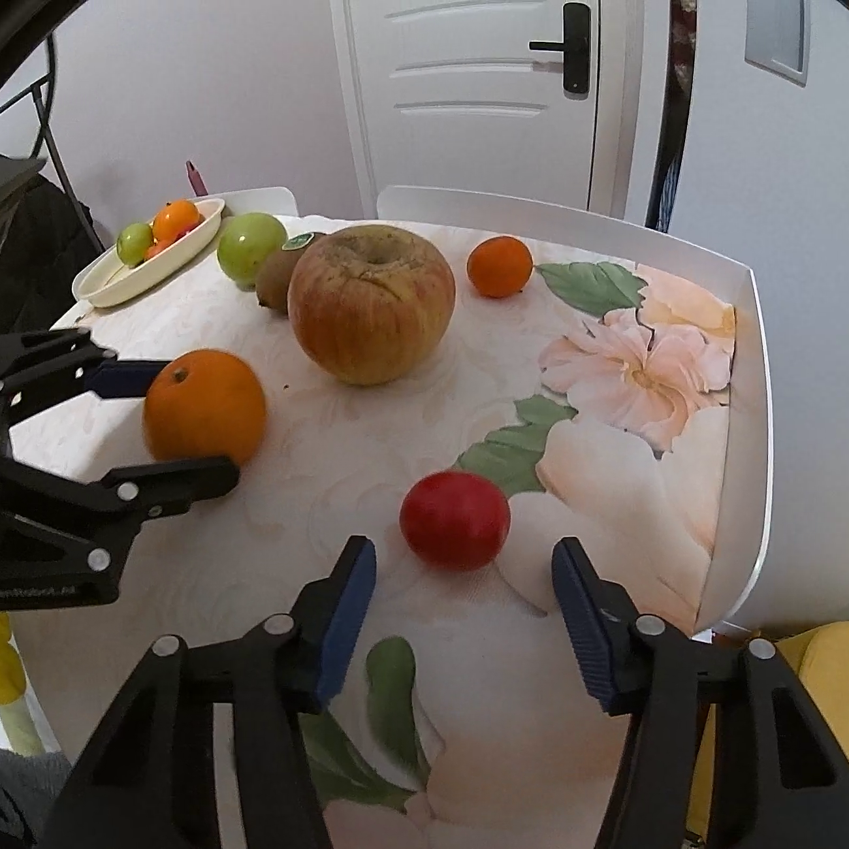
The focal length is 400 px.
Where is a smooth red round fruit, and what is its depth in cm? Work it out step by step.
Position in the image: (454, 517)
Edges: (402, 504), (506, 536)
Apparent size = √((506 − 402)² + (536 − 504)²) = 109 px
Real size ≈ 3.2 cm
Depth = focal length × real size ÷ apparent size = 400 × 3.2 ÷ 109 = 11.7 cm
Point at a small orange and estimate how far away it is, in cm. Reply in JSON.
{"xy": [204, 405], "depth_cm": 12.5}
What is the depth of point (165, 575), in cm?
12.2
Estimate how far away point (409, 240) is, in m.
0.149
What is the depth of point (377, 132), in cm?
99.5
